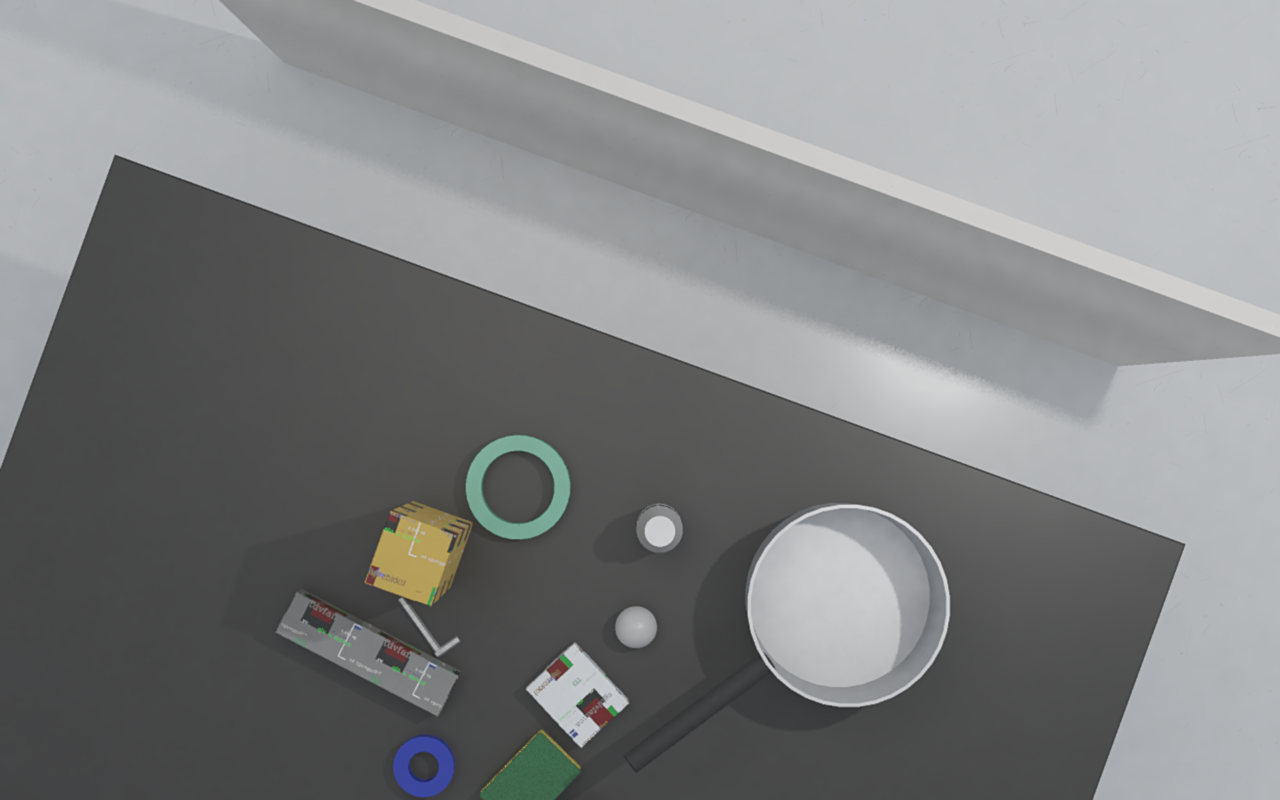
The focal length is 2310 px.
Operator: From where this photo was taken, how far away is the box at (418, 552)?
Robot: 2.18 m
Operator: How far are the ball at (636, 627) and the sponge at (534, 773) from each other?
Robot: 0.19 m
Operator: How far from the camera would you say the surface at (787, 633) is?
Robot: 2.39 m
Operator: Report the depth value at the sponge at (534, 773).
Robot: 2.37 m
